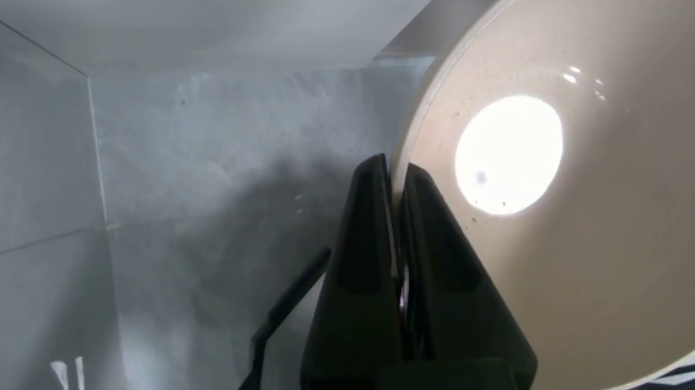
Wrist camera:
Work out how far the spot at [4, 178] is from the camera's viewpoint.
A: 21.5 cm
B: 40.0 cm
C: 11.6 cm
B
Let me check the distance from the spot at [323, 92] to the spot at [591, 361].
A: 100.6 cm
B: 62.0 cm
B
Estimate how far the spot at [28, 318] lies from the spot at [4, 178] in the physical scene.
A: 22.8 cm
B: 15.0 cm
B
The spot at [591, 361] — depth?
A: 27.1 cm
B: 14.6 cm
B
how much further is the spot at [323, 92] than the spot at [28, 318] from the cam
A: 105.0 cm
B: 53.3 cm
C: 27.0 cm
C
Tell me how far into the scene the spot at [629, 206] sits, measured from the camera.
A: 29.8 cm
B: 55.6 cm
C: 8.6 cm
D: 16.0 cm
D
